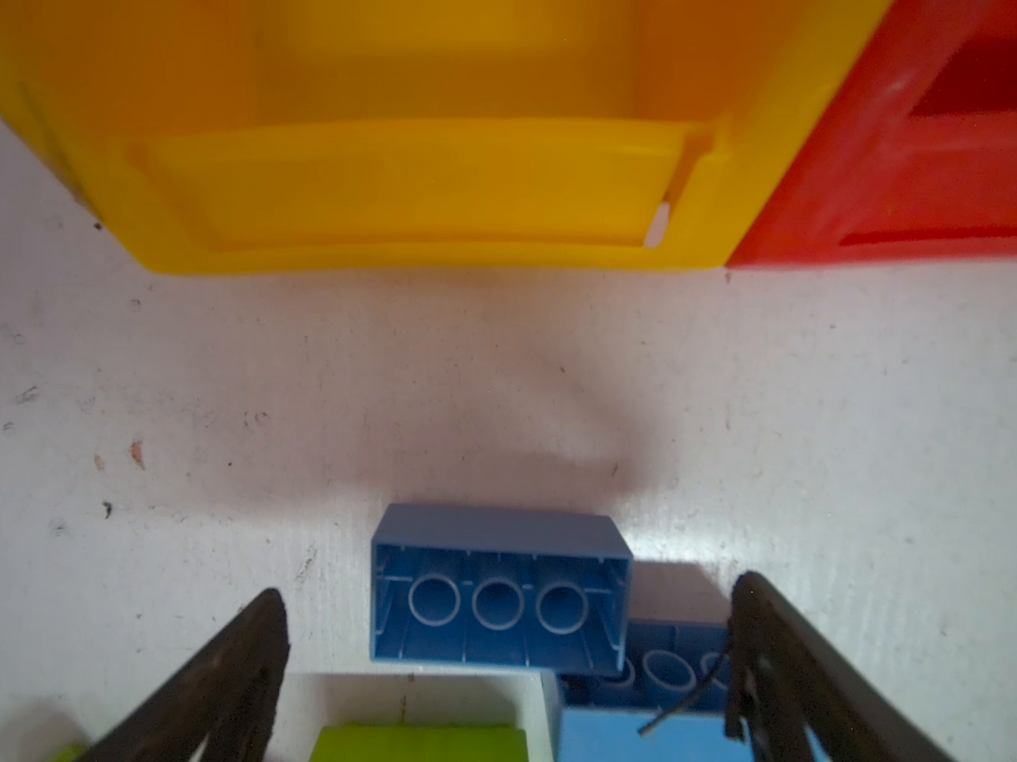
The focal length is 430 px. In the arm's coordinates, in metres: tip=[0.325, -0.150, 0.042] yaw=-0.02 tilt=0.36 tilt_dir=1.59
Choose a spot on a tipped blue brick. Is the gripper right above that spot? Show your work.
Tipped blue brick: pixel (494, 537)
Where the gripper would land: (471, 583)
Offset right in the image ≈ 0.006 m
Offset up in the image ≈ 0.010 m
Image right, in the arm's axes = (cos(yaw), sin(yaw)) = (cos(-0.02), sin(-0.02)) = (1.000, -0.020)
Image up, in the arm's axes = (-sin(yaw), cos(yaw)) = (0.020, 1.000)
Move = offset right · image right + offset up · image up = 0.006 · (1.000, -0.020) + 0.010 · (0.020, 1.000) = (0.006, 0.010) m
New position = tip + move = (0.325, -0.150) + (0.006, 0.010) = (0.331, -0.140) m
Distance to move = √(0.006² + 0.010²) = 0.012 m
Lined up (within 0.02 m)? 0.012 < 0.02, so yes
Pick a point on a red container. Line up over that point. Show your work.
Red container: pixel (916, 166)
Where the gripper would land: (471, 583)
Offset right in the image ≈ 0.074 m
Offset up in the image ≈ 0.085 m
Image right, in the arm's axes = (cos(yaw), sin(yaw)) = (cos(-0.02), sin(-0.02)) = (1.000, -0.020)
Image up, in the arm's axes = (-sin(yaw), cos(yaw)) = (0.020, 1.000)
Move = offset right · image right + offset up · image up = 0.074 · (1.000, -0.020) + 0.085 · (0.020, 1.000) = (0.076, 0.084) m
New position = tip + move = (0.325, -0.150) + (0.076, 0.084) = (0.401, -0.066) m
Distance to move = √(0.076² + 0.084²) = 0.113 m
Lined up before moving (within 0.02 m)? 0.113 ≥ 0.02, so no
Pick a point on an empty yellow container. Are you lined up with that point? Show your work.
Empty yellow container: pixel (427, 197)
Where the gripper would land: (471, 583)
Offset right in the image ≈ -0.008 m
Offset up in the image ≈ 0.082 m
Image right, in the arm's axes = (cos(yaw), sin(yaw)) = (cos(-0.02), sin(-0.02)) = (1.000, -0.020)
Image up, in the arm's axes = (-sin(yaw), cos(yaw)) = (0.020, 1.000)
Move = offset right · image right + offset up · image up = -0.008 · (1.000, -0.020) + 0.082 · (0.020, 1.000) = (-0.006, 0.082) m
New position = tip + move = (0.325, -0.150) + (-0.006, 0.082) = (0.319, -0.068) m
Distance to move = √((-0.006)² + 0.082²) = 0.082 m
Lined up (within 0.02 m)? 0.082 ≥ 0.02, so no
